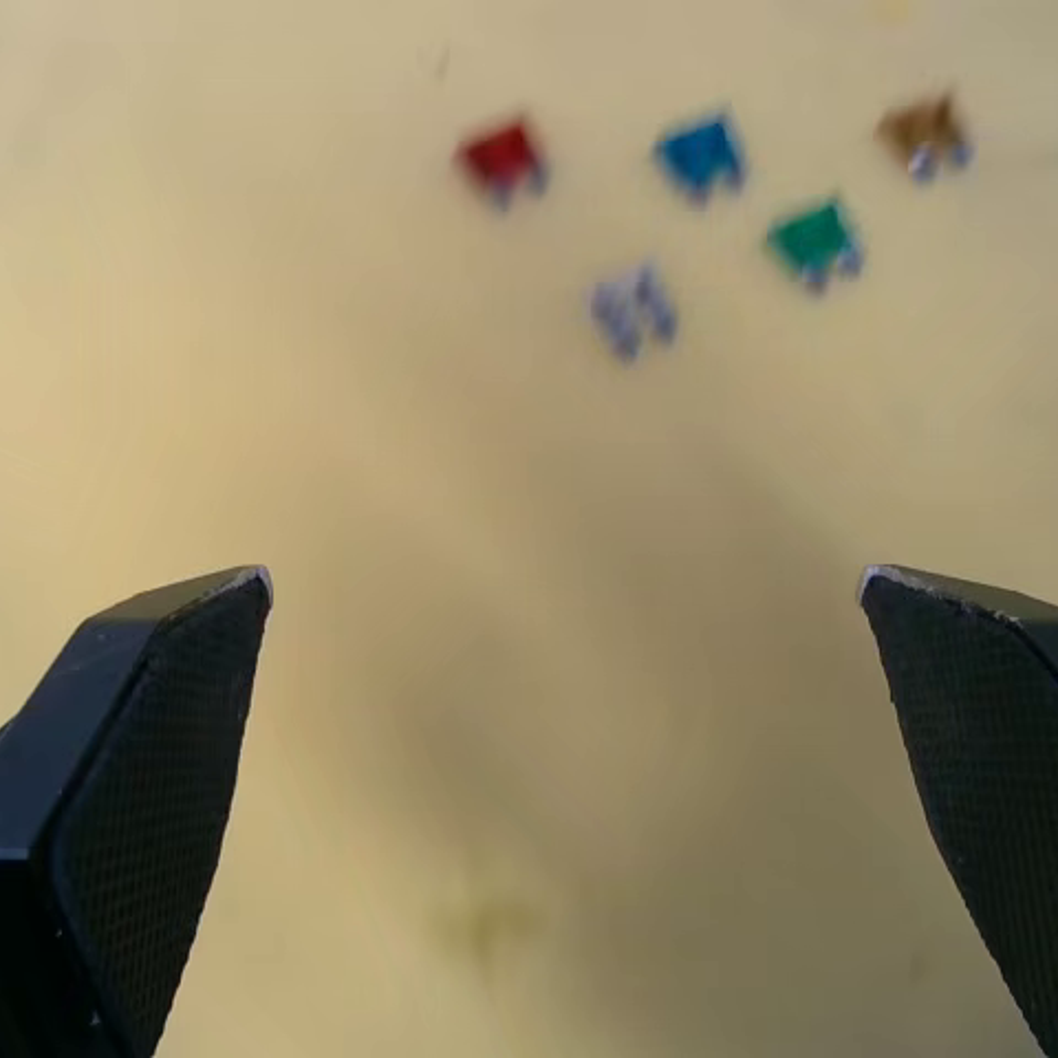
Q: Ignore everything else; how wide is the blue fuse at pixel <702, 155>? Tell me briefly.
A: Best guess: 1.8 cm.
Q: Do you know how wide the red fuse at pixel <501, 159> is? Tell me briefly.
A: It's about 1.6 cm across.
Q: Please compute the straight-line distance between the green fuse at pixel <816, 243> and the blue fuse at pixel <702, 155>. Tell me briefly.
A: I'd say 3.5 cm.
